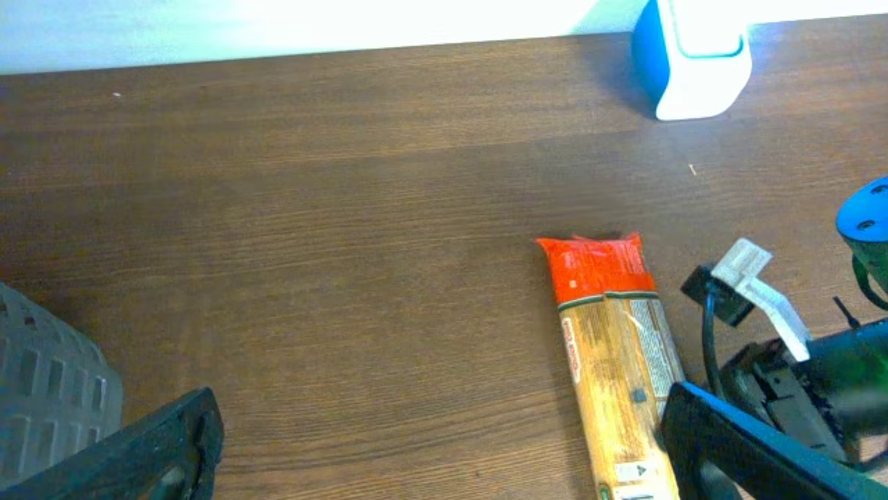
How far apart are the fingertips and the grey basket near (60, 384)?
27.9 cm.

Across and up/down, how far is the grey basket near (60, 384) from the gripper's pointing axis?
22.3 cm to the left; 11.0 cm down.

